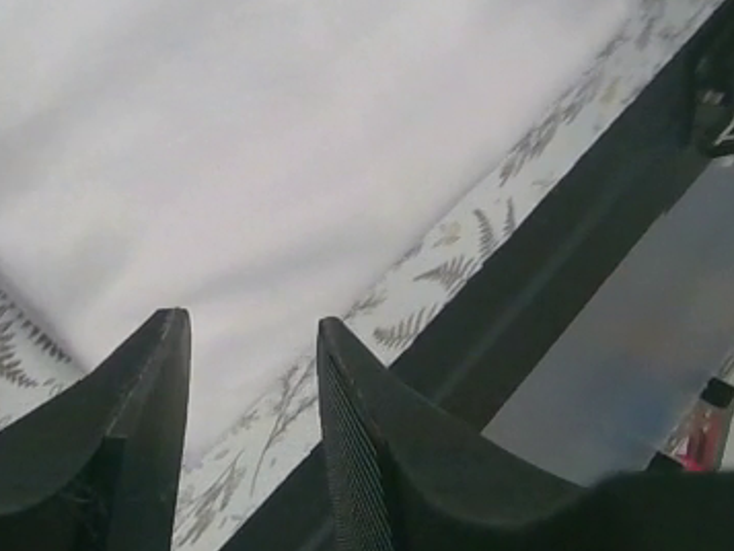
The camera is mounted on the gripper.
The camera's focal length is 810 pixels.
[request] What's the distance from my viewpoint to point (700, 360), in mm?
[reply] about 823 millimeters
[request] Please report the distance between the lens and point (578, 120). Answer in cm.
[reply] about 40.7 centimeters
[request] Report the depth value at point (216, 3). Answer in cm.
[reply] about 18.9 centimeters
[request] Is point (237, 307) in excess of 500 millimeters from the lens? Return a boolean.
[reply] false
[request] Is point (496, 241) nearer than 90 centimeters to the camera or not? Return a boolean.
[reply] true
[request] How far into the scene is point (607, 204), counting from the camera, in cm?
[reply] about 47.9 centimeters
